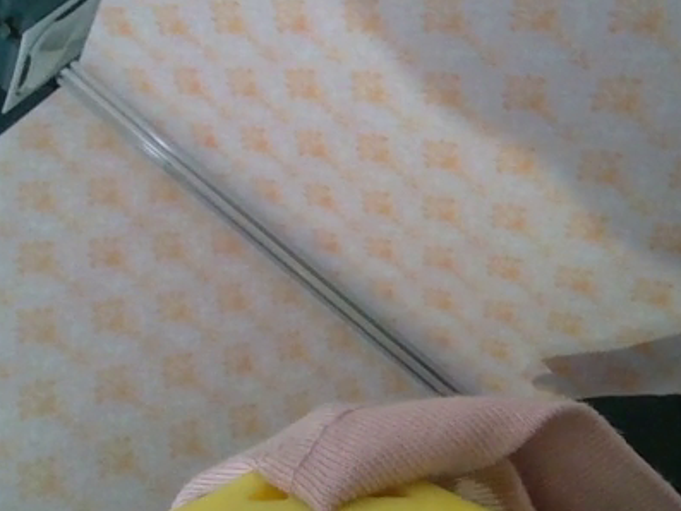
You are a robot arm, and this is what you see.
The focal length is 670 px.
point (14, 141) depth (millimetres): 945
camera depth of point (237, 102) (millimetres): 914
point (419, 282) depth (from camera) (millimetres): 1026
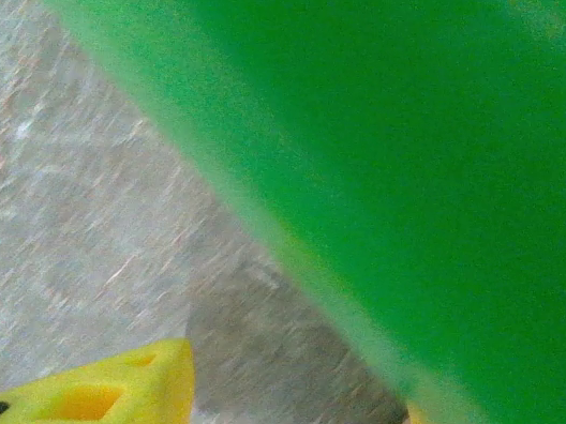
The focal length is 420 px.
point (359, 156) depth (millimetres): 112
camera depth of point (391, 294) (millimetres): 112
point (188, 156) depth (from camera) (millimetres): 122
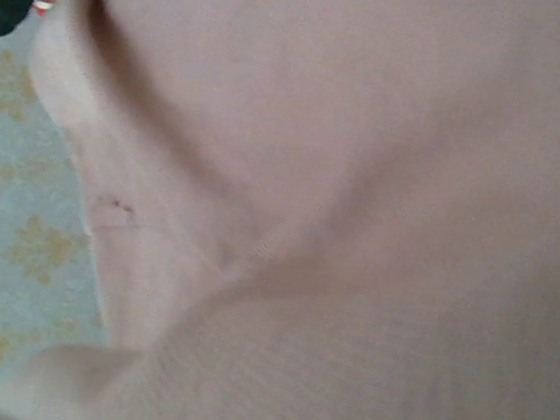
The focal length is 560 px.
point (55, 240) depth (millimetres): 489
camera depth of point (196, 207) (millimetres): 152
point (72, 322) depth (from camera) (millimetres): 495
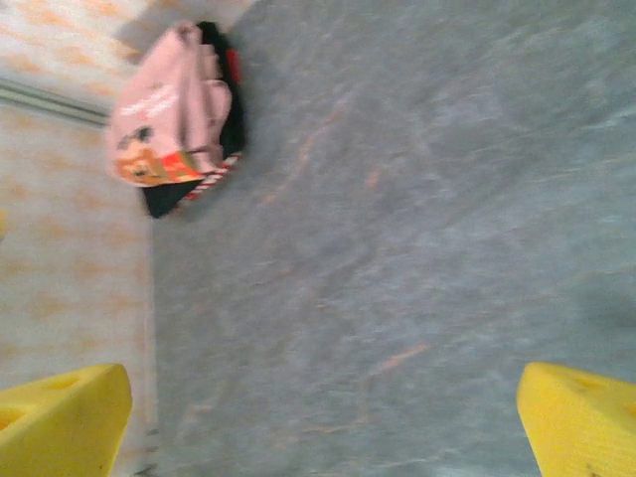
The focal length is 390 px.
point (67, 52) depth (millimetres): 670
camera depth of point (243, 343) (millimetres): 523
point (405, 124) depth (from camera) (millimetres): 374
